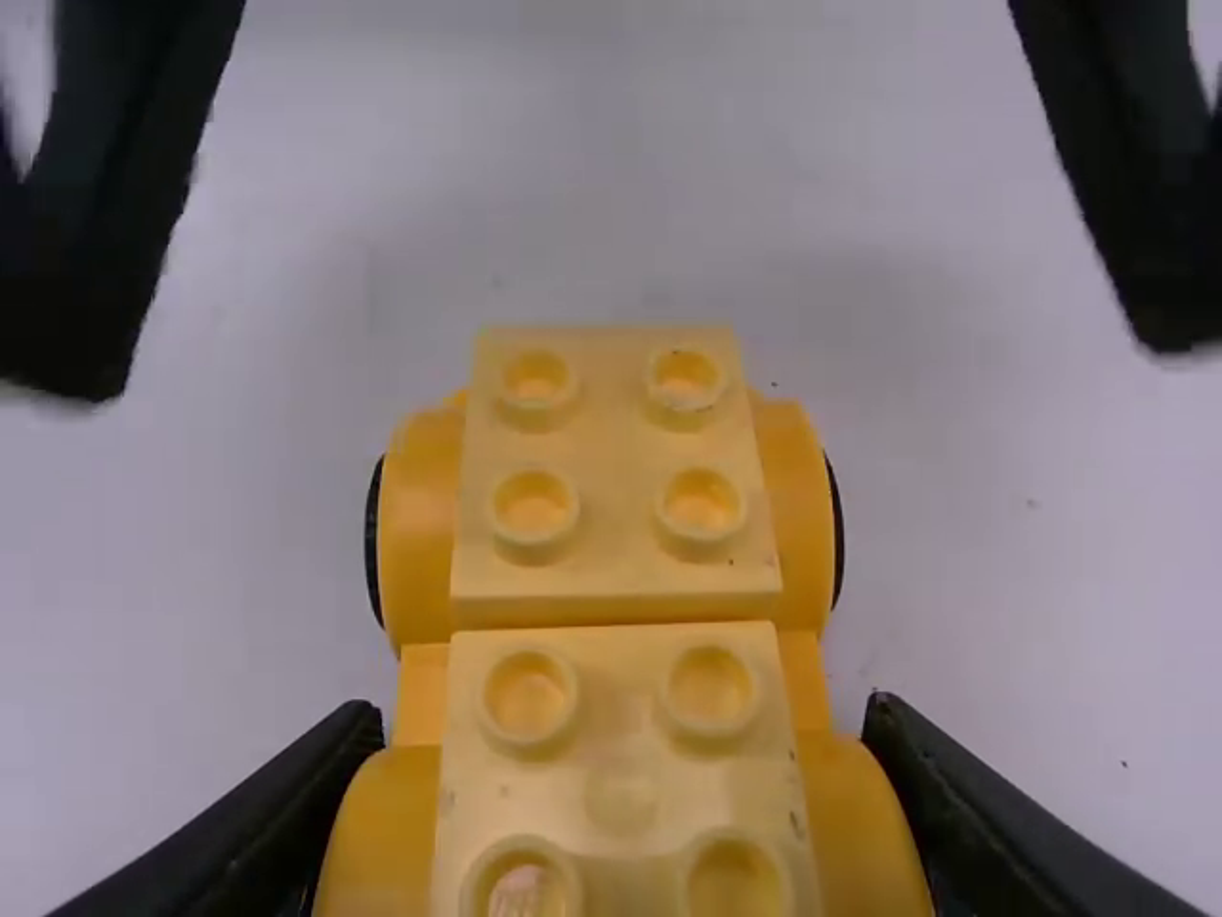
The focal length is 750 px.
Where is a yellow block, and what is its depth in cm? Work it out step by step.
Position in the image: (621, 778)
Edge pixels: (442, 769), (797, 769)
Apparent span = 797 - 442 = 355 px
Real span ≈ 3.1 cm
Depth = focal length * real span / apparent span = 750 * 3.1 / 355 = 6.5 cm
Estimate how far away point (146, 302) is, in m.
0.062
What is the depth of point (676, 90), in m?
0.204
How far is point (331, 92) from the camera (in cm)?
20.4
